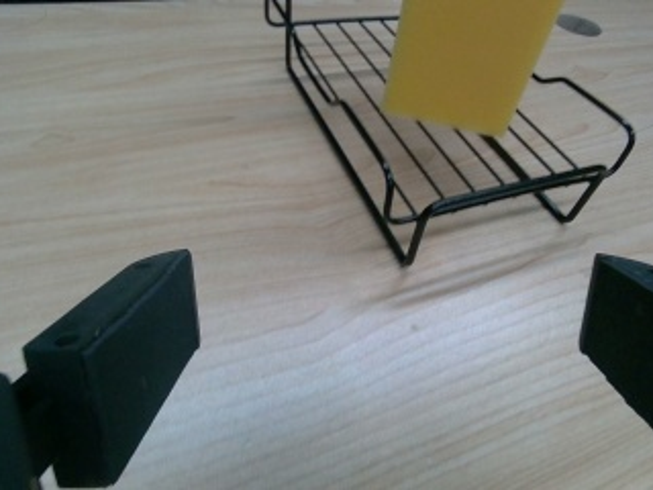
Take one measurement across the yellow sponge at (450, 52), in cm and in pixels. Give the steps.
True span: about 6.6 cm
Edge pixels: (397, 42), (531, 69)
Span in the image = sqrt((531 - 397)^2 + (69 - 42)^2) = 137 px
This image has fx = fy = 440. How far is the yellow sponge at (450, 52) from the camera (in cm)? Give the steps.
Depth = focal length * true span / span in the image = 440 * 6.6 / 137 = 21.2 cm
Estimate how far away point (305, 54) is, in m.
0.35
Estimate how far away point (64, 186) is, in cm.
23.0
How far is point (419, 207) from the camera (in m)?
0.25
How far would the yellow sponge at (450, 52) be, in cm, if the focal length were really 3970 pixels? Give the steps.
Depth = focal length * true span / span in the image = 3970 * 6.6 / 137 = 191.3 cm
